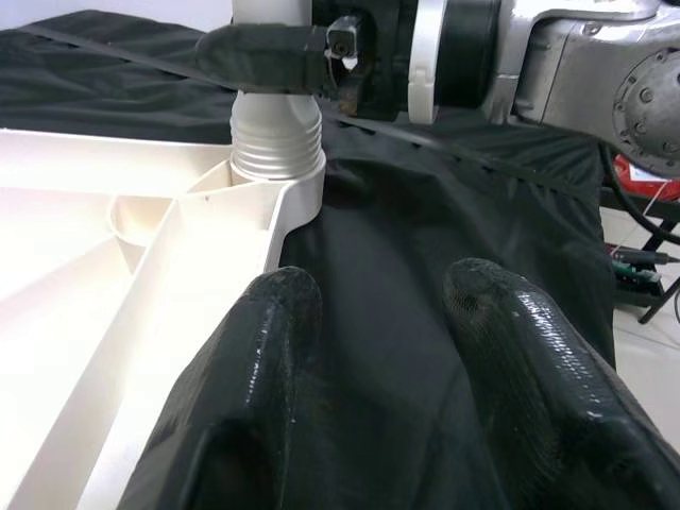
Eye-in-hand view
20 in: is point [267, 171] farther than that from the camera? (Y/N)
N
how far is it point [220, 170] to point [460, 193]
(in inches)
approx. 6.2 in
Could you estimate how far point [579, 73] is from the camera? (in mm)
approx. 165 mm
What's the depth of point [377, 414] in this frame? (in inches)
approx. 7.0 in
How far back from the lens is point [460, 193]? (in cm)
approx. 29.7 cm
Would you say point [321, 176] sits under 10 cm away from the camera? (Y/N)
N
